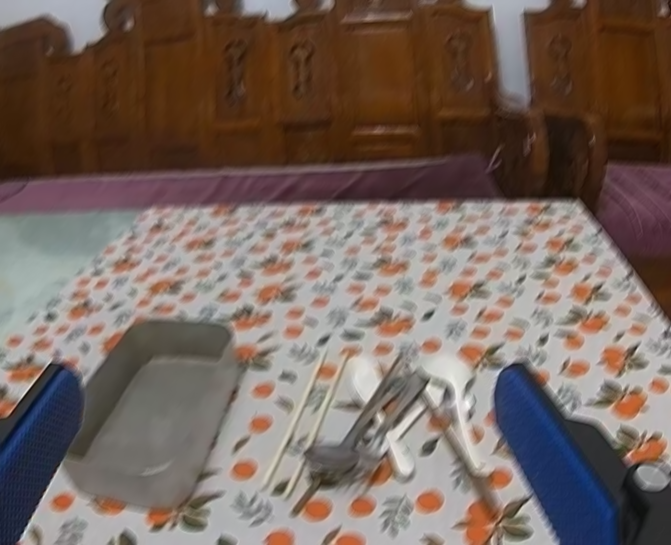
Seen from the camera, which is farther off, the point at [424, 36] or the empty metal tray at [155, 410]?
the point at [424, 36]
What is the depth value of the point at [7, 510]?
about 7.1 centimeters
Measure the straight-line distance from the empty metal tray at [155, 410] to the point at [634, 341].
about 52.7 centimeters
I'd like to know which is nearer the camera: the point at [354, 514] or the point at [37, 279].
the point at [354, 514]
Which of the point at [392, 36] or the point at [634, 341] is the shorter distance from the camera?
the point at [634, 341]
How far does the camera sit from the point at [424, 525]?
about 35.0 centimeters
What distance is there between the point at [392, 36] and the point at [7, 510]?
about 155.3 centimeters
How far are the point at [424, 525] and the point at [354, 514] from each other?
about 5.5 centimeters
